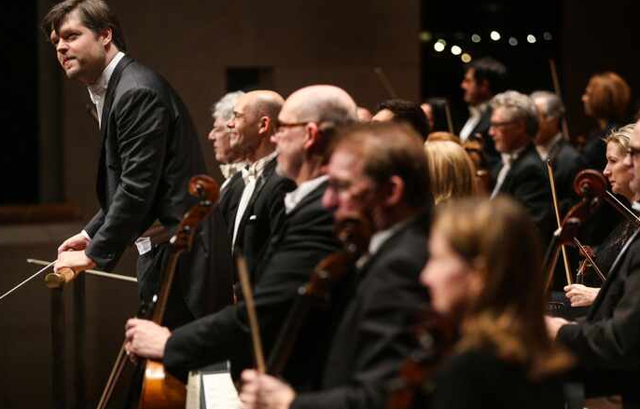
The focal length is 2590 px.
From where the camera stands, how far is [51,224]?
14359 mm

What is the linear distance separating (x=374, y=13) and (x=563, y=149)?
2947 mm

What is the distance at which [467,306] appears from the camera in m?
4.36

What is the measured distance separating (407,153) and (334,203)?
0.93 ft

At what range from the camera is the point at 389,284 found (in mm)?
4791

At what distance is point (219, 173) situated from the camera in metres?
14.8

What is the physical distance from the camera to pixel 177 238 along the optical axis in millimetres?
6910

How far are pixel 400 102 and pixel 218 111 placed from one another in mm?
2303

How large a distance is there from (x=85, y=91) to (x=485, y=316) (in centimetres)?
1044

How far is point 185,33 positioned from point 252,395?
9.97 metres

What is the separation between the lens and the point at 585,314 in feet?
25.3

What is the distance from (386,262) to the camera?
4.86m

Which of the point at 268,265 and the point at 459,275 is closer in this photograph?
the point at 459,275

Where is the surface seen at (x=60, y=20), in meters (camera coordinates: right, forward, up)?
(-0.83, 8.23, 0.58)

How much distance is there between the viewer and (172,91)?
322 inches

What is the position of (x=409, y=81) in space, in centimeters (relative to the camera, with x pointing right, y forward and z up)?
(56, 1631, 78)

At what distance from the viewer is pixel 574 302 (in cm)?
748

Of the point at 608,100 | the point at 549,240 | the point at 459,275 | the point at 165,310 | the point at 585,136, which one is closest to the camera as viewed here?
the point at 459,275

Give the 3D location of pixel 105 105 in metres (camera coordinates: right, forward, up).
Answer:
(-0.67, 8.13, 0.31)

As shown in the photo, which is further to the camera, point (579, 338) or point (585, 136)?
point (585, 136)

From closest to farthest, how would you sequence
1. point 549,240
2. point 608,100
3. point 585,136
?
point 549,240
point 608,100
point 585,136

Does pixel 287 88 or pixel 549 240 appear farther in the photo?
pixel 287 88

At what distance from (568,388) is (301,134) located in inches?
36.7
